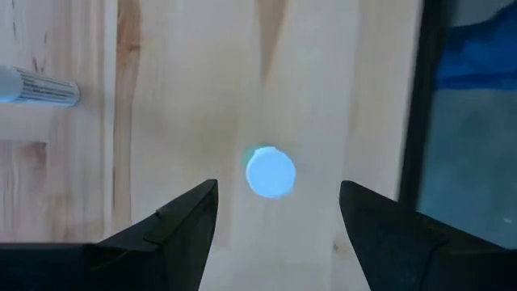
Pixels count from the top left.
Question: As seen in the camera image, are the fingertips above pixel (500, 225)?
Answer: Yes.

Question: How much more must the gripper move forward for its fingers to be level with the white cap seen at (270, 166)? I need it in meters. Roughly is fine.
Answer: 0.06 meters.

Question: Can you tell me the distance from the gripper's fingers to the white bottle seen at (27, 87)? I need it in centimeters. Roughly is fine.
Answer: 14 centimeters.

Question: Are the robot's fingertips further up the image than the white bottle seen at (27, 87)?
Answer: No.

